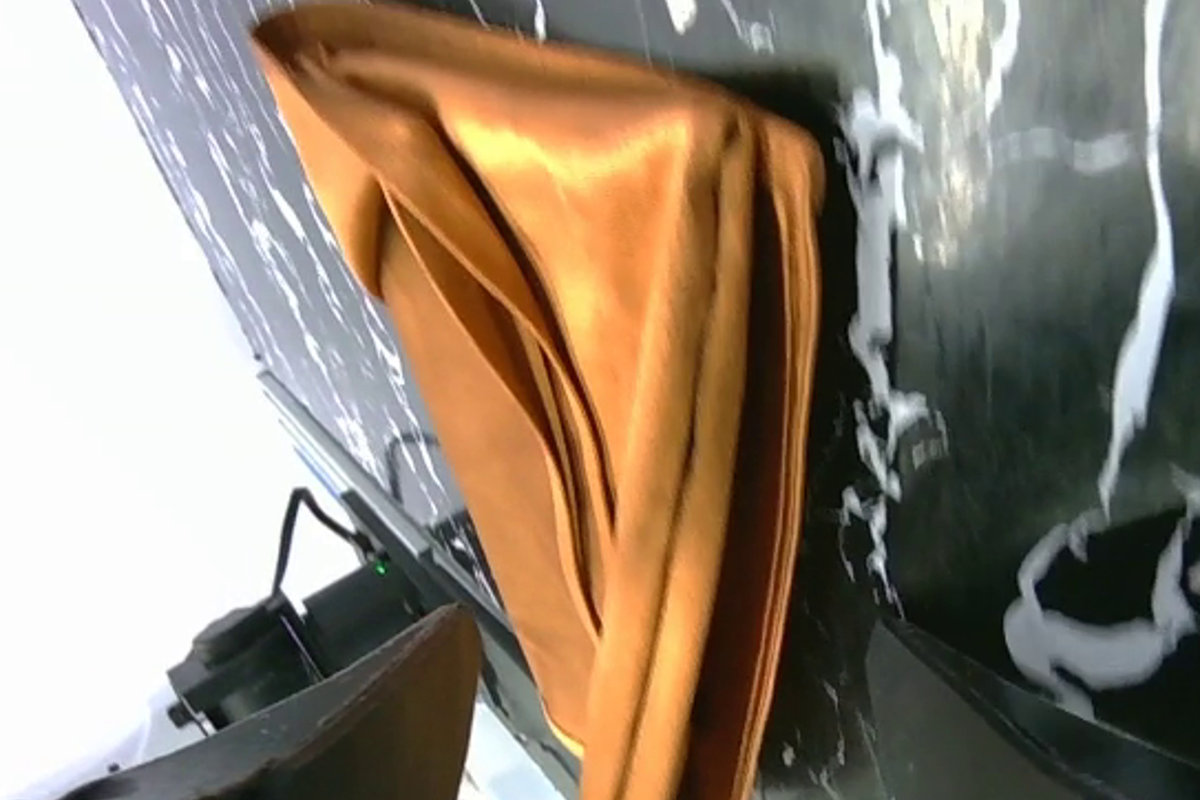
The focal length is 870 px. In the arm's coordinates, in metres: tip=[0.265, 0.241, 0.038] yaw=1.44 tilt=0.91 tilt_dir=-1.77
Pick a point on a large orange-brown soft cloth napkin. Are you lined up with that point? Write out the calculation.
Large orange-brown soft cloth napkin: pixel (575, 226)
Going straight down, the gripper lands at: (795, 547)
Error right in the image ≈ -0.040 m
Error up in the image ≈ 0.054 m
Image right, in the arm's axes = (cos(yaw), sin(yaw)) = (cos(1.44), sin(1.44)) = (0.130, 0.991)
Image up, in the arm's axes = (-sin(yaw), cos(yaw)) = (-0.991, 0.130)
Move = error right × image right + error up × image up = -0.040 × (0.130, 0.991) + 0.054 × (-0.991, 0.130) = (-0.059, -0.033) m
Target = tip + move = (0.265, 0.241) + (-0.059, -0.033) = (0.206, 0.208) m
Length of the move = √((-0.059)² + (-0.033)²) = 0.068 m
Lined up (within 0.02 m)? 0.068 ≥ 0.02, so no
